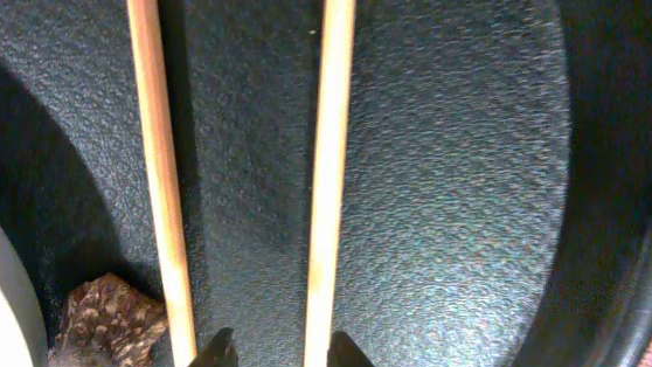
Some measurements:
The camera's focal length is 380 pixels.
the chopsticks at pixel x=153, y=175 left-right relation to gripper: Left.
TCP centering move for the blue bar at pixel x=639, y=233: Not in frame.
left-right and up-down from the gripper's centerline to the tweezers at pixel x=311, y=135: Tweezers not visible.
